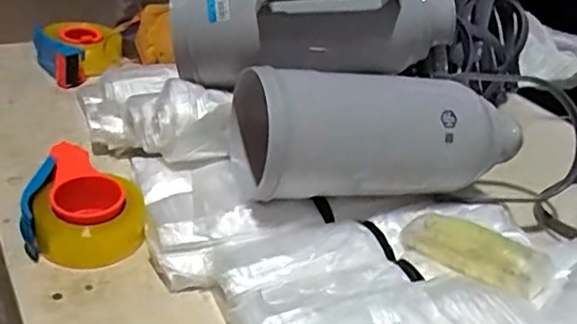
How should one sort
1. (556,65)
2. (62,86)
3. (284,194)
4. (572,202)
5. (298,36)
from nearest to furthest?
(284,194)
(298,36)
(572,202)
(62,86)
(556,65)

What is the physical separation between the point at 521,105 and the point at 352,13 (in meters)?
0.655

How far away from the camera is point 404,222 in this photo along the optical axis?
720 mm

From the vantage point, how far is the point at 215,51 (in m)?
0.763

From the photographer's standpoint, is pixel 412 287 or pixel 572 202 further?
pixel 572 202

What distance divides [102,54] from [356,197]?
0.574 metres

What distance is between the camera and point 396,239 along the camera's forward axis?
0.702 m

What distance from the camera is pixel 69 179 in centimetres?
69.2

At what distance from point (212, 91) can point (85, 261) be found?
262 millimetres

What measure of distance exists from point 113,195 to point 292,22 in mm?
302

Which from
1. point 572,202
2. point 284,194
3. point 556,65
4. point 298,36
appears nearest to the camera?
point 284,194

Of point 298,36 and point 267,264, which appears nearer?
point 267,264

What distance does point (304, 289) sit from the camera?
0.604 metres

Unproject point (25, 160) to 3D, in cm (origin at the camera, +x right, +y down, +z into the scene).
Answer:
(-35.9, -0.2, 81.4)

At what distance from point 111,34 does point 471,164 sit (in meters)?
0.645

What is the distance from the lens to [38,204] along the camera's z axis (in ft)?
2.139

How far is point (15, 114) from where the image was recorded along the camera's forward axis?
2.960 feet

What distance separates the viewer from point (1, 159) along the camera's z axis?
2.688 feet

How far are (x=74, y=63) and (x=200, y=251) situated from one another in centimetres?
51.8

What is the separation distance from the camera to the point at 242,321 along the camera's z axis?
0.570 metres

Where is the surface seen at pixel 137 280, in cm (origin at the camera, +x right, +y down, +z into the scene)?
(-16.2, 12.7, 64.1)

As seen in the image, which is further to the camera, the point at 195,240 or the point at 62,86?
the point at 62,86

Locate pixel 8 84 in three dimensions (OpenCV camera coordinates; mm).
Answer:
(-452, -125, 962)
